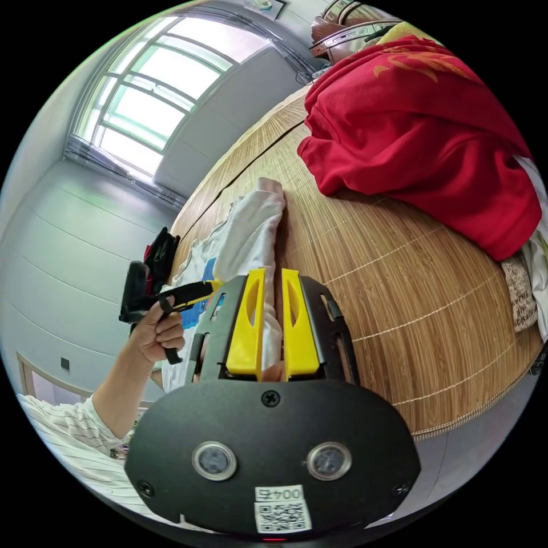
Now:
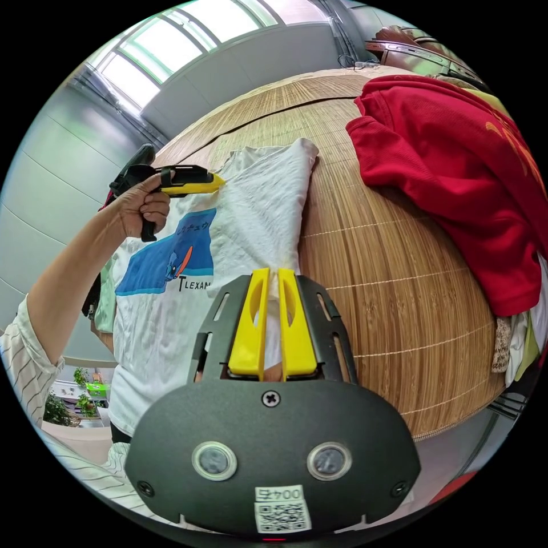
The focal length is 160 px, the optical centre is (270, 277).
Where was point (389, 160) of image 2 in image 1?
[330, 167]
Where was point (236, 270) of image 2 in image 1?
hidden
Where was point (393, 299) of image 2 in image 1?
[360, 286]
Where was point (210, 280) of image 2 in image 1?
hidden
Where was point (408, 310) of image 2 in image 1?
[377, 291]
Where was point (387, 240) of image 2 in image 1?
[347, 236]
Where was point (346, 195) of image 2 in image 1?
[312, 211]
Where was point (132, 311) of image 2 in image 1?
hidden
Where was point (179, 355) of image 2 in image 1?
hidden
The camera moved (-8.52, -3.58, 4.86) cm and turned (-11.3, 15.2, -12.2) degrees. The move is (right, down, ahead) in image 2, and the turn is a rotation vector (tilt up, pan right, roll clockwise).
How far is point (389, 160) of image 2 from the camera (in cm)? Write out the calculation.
Same point in image 1: (330, 167)
Lens distortion: too large to triangulate
Estimated depth: about 15.0 cm
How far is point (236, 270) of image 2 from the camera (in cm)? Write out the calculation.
Same point in image 1: hidden, so can't triangulate
Estimated depth: about 23.1 cm
